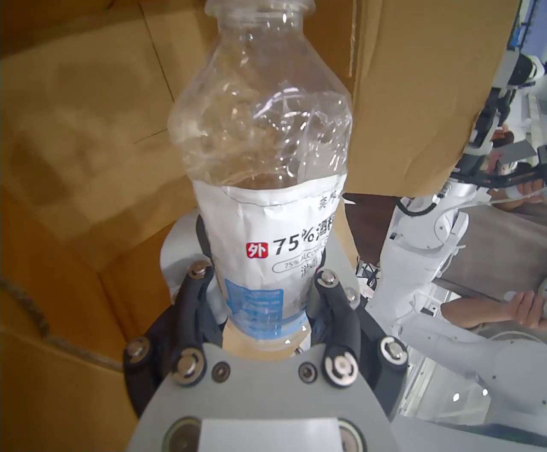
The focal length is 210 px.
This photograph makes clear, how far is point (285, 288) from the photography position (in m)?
0.091

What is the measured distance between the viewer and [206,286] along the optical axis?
8.8 centimetres

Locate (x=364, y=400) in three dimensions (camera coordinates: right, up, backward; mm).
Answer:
(27, -47, -52)

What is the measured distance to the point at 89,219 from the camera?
212mm

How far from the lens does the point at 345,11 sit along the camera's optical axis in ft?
0.526

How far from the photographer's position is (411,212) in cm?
31.9

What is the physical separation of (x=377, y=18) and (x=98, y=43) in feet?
0.800

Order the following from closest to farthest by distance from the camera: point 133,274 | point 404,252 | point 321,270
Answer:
point 321,270 → point 133,274 → point 404,252

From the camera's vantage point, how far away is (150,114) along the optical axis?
216mm

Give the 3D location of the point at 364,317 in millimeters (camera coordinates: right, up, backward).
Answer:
(40, -36, -81)

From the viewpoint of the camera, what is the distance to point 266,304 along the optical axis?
0.313 feet

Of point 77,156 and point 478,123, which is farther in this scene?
point 478,123

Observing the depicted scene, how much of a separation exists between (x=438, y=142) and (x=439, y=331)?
41.6 cm

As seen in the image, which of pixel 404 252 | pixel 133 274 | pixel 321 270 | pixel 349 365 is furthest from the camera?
pixel 404 252

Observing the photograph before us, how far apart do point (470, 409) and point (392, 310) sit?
5647 mm

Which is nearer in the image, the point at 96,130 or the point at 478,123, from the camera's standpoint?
the point at 96,130

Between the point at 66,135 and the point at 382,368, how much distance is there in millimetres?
277

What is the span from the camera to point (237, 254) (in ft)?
0.266

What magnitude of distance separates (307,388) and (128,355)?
0.060 meters

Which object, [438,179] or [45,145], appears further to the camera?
[438,179]

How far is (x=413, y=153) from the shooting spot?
0.224 meters

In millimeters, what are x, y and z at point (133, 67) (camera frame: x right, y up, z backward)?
(-130, 157, -187)

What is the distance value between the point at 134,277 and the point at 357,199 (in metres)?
0.730
